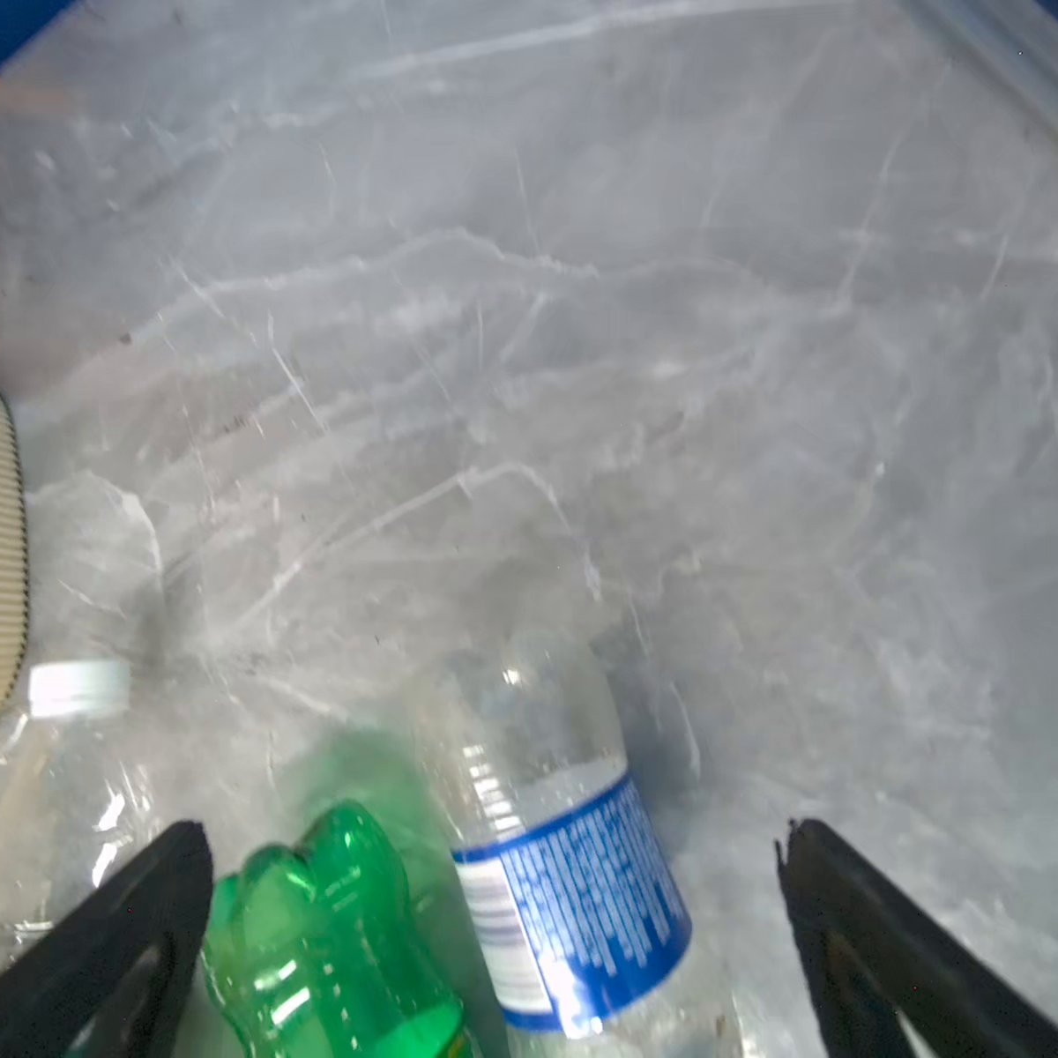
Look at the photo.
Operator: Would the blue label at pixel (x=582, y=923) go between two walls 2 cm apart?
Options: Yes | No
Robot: No
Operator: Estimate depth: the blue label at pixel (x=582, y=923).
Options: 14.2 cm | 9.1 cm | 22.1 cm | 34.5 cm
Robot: 14.2 cm
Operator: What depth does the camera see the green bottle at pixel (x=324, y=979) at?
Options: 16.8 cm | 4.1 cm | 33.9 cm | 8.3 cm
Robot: 16.8 cm
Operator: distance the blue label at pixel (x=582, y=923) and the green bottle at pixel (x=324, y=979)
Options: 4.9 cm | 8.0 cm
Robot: 8.0 cm
